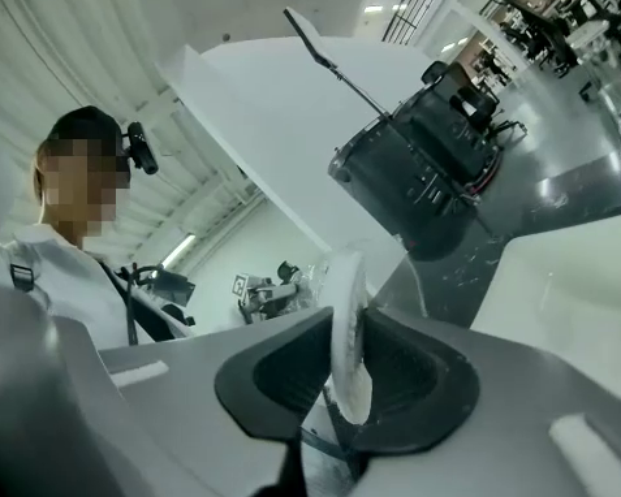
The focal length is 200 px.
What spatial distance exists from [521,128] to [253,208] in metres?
4.731

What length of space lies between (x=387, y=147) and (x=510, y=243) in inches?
41.11

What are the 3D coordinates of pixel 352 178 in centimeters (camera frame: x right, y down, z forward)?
(24.6, -42.1, 112.4)

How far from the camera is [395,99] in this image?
183.8cm

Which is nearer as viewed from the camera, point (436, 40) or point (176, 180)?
point (176, 180)

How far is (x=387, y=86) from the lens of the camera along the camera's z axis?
1865mm

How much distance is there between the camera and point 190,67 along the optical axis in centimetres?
82.2

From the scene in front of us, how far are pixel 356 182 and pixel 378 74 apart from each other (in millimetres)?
2114

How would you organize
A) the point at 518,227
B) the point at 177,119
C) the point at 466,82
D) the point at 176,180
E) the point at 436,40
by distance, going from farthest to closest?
1. the point at 436,40
2. the point at 176,180
3. the point at 177,119
4. the point at 466,82
5. the point at 518,227

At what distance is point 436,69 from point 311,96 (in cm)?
131.3

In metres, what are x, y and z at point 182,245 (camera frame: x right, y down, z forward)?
(-2.091, 0.004, 3.091)

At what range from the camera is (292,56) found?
178.7cm

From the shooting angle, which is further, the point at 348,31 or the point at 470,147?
the point at 348,31

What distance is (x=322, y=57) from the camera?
2.412 ft

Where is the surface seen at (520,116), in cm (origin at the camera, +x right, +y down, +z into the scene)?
(244.0, -149.7, 117.4)

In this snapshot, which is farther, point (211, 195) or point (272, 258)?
point (272, 258)

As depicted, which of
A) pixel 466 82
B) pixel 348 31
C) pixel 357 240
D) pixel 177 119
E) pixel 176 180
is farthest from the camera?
pixel 348 31

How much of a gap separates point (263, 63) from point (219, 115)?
5.809ft

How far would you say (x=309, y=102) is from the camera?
1.694m

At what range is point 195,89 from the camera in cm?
81.7

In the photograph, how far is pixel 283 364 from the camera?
81 millimetres

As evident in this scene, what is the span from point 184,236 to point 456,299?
12.437 feet

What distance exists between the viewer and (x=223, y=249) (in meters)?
4.209
